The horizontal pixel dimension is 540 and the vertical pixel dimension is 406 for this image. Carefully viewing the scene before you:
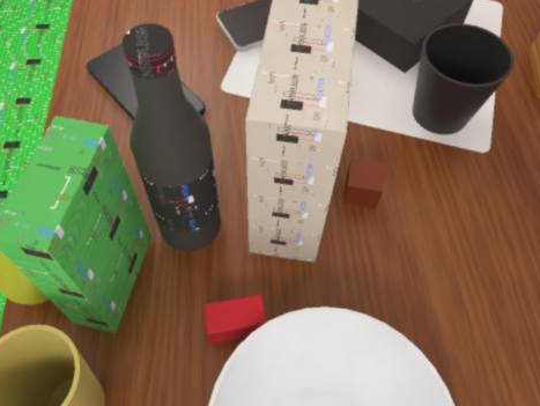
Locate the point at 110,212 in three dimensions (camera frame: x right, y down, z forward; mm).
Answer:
(-118, 7, 373)

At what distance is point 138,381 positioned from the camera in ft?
1.381

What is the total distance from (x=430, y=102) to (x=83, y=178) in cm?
35.5

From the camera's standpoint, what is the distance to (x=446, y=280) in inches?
18.61

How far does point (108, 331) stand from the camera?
439 millimetres

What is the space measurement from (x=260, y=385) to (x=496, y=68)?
0.380 metres

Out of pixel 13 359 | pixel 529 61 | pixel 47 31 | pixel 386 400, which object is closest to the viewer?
pixel 13 359

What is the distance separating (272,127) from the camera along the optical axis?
31.5 cm

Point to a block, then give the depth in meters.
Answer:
[364,183], 0.484 meters

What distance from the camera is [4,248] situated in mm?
308

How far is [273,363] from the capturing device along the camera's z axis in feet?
1.360

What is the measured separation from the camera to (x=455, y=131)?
0.552 m

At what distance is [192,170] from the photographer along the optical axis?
37.2cm

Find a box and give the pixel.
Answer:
[76,223]

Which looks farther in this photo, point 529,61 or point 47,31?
point 47,31

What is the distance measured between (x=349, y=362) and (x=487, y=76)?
323mm

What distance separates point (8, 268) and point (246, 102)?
0.301 m

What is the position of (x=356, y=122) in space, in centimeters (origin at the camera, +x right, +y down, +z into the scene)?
(9.5, -9.0, 56.3)
